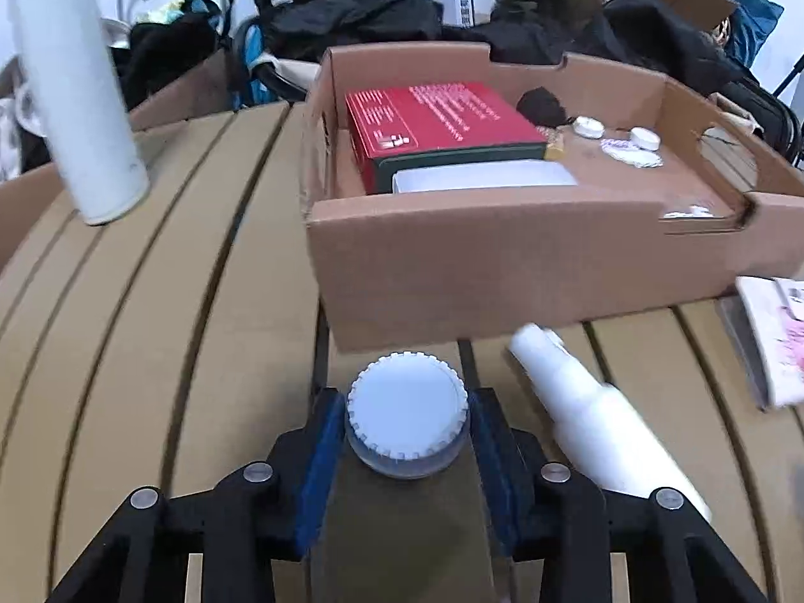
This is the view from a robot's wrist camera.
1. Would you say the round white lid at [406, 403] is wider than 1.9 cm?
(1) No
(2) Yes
2
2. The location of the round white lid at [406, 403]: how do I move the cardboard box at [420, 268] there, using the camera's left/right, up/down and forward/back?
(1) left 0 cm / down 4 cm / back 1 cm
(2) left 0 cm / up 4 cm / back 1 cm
1
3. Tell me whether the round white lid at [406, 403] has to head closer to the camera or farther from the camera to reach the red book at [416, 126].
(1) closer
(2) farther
2
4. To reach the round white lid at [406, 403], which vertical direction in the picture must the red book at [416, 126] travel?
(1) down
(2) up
1
